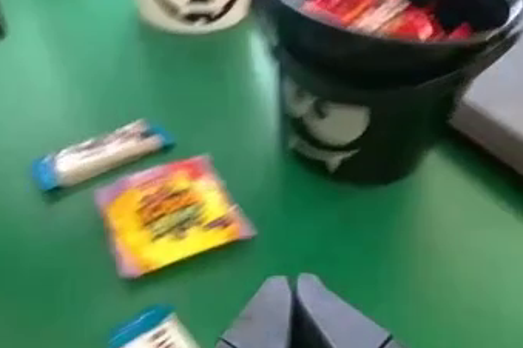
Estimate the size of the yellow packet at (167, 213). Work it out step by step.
Real size ≈ 7.4 cm
Edge pixels: (110, 234), (226, 193)
Apparent size = √((226 − 110)² + (234 − 193)²) = 123 px
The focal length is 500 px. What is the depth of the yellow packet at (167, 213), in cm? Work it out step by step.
Distance = focal length × real size / apparent size = 500 × 7.4 / 123 = 30.1 cm
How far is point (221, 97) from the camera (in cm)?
39.8
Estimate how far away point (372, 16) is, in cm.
29.1
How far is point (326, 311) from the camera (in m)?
0.09
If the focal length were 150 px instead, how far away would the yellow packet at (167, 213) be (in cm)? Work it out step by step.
Distance = focal length × real size / apparent size = 150 × 7.4 / 123 = 9.0 cm
